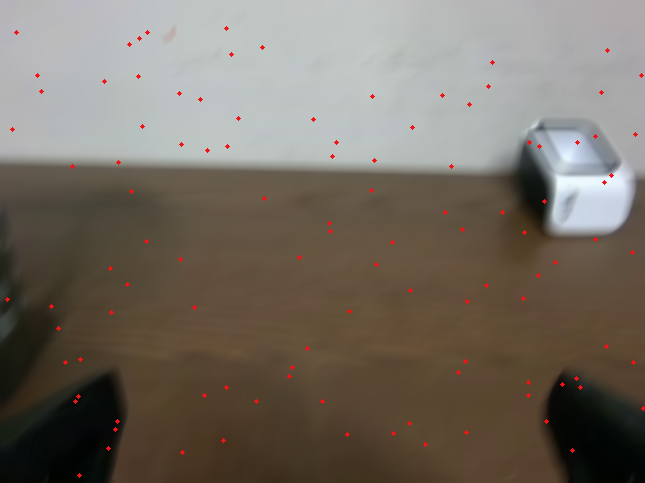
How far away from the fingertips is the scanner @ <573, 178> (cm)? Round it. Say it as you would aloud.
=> forty-four centimetres
